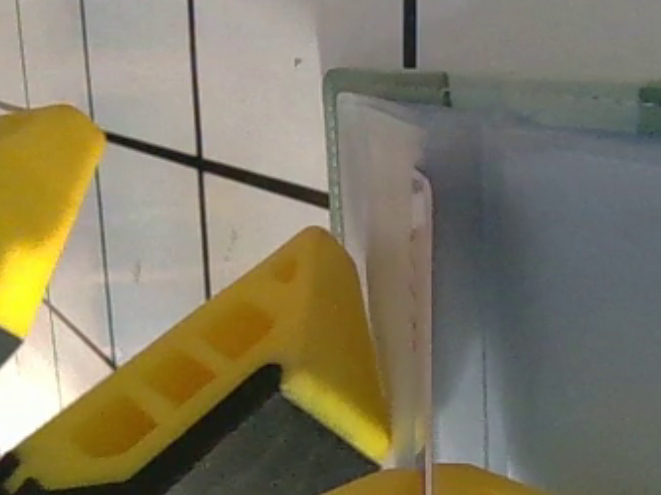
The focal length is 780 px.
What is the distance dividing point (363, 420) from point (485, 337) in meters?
0.024

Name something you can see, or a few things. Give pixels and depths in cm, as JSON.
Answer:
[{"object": "thin whitish card", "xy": [420, 290], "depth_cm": 12.7}]

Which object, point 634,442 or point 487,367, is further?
point 487,367

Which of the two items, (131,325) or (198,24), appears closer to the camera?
(198,24)

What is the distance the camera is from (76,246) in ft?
1.201

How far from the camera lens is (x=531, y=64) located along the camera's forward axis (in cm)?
12.3

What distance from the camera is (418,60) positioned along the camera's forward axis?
5.76 inches

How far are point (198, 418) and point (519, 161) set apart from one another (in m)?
0.061

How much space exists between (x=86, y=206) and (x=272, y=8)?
0.597ft

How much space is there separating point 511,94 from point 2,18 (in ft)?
1.189

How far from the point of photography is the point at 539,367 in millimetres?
118

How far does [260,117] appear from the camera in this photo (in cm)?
20.3

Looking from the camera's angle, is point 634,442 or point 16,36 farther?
point 16,36

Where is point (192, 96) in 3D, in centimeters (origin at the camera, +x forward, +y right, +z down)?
(23.4, -4.0, -4.5)

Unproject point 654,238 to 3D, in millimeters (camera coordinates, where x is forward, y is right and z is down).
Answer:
(97, 42, -1)

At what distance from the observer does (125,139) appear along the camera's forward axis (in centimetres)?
28.9

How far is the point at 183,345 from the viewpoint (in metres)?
0.126

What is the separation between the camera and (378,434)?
5.21 inches
